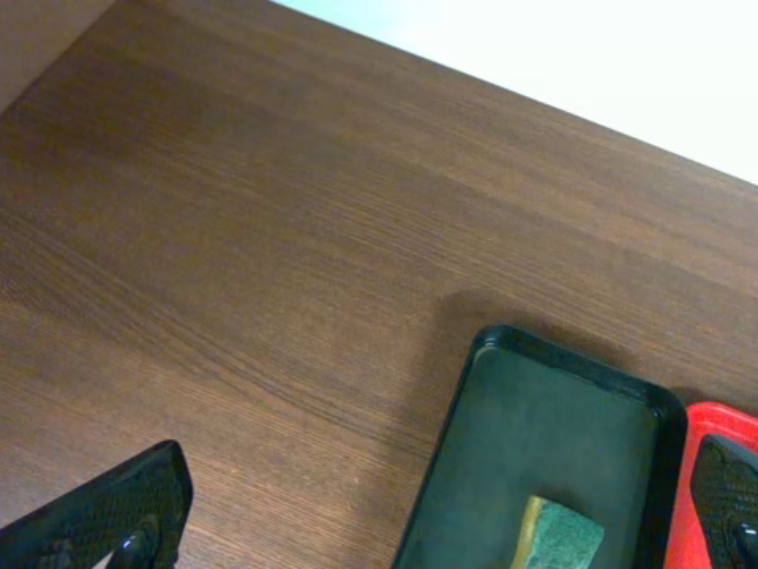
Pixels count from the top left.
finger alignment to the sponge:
right: 8.6cm, then down: 26.5cm
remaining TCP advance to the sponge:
19.0cm
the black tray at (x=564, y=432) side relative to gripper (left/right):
right
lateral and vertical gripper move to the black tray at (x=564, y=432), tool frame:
right: 10.0cm, then down: 23.2cm
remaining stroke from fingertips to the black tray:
26.7cm
